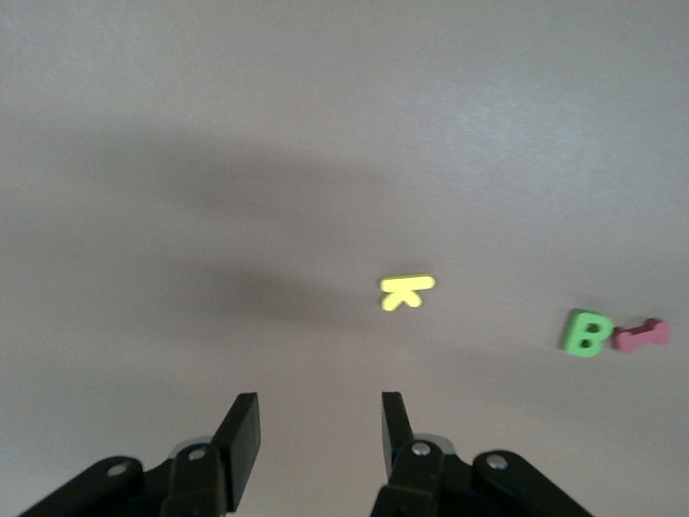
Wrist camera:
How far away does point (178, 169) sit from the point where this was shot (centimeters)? 27.0 cm.
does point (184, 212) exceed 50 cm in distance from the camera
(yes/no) No.
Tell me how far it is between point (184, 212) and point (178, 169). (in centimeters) 2.8 cm.
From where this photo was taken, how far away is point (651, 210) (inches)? 10.3 in.
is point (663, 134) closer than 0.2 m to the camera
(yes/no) No.
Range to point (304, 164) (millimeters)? 265 mm.
